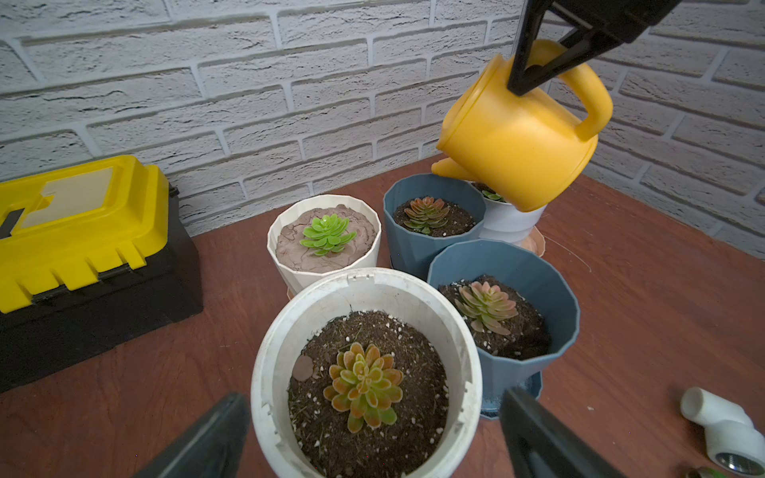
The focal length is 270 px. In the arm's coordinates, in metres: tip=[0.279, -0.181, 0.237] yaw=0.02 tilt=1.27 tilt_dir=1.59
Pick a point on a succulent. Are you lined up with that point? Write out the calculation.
Succulent: at (363, 384)
Where the gripper would land if lowered vertically: (376, 471)
Gap right in the image ≈ -0.010 m
Gap up in the image ≈ 0.048 m
Image right, in the arm's axes = (cos(yaw), sin(yaw)) = (cos(0.02), sin(0.02)) = (1.000, 0.020)
Image up, in the arm's axes = (-sin(yaw), cos(yaw)) = (-0.020, 1.000)
Move = gap right × image right + gap up × image up = -0.010 × (1.000, 0.020) + 0.048 × (-0.020, 1.000) = (-0.011, 0.048) m
New position = tip + move = (0.279, -0.181) + (-0.011, 0.048) = (0.268, -0.133) m
Distance to move = √((-0.011)² + 0.048²) = 0.049 m
Lined up (within 0.02 m)? 0.049 ≥ 0.02, so no
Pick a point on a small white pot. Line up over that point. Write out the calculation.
Small white pot: at (512, 224)
Where the gripper would land if lowered vertically: (376, 471)
Gap right in the image ≈ 0.193 m
Gap up in the image ≈ 0.258 m
Image right, in the arm's axes = (cos(yaw), sin(yaw)) = (cos(0.02), sin(0.02)) = (1.000, 0.020)
Image up, in the arm's axes = (-sin(yaw), cos(yaw)) = (-0.020, 1.000)
Move = gap right × image right + gap up × image up = 0.193 × (1.000, 0.020) + 0.258 × (-0.020, 1.000) = (0.188, 0.262) m
New position = tip + move = (0.279, -0.181) + (0.188, 0.262) = (0.467, 0.081) m
Distance to move = √(0.188² + 0.262²) = 0.322 m
Lined up before moving (within 0.02 m)? 0.322 ≥ 0.02, so no
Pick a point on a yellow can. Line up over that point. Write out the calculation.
Yellow can: at (518, 141)
Where the gripper would land if lowered vertically: (376, 471)
Gap right in the image ≈ 0.129 m
Gap up in the image ≈ 0.202 m
Image right, in the arm's axes = (cos(yaw), sin(yaw)) = (cos(0.02), sin(0.02)) = (1.000, 0.020)
Image up, in the arm's axes = (-sin(yaw), cos(yaw)) = (-0.020, 1.000)
Move = gap right × image right + gap up × image up = 0.129 × (1.000, 0.020) + 0.202 × (-0.020, 1.000) = (0.125, 0.205) m
New position = tip + move = (0.279, -0.181) + (0.125, 0.205) = (0.404, 0.024) m
Distance to move = √(0.125² + 0.205²) = 0.240 m
Lined up before moving (within 0.02 m)? 0.240 ≥ 0.02, so no
